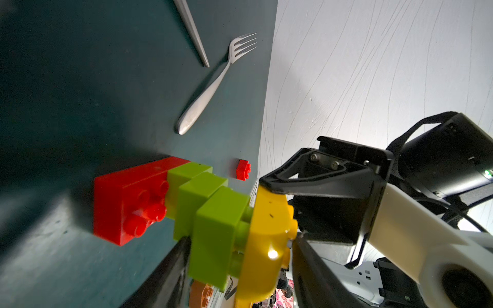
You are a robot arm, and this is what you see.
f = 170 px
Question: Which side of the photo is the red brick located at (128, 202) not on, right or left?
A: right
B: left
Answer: A

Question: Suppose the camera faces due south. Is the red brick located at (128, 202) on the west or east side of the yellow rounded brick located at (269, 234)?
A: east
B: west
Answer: A

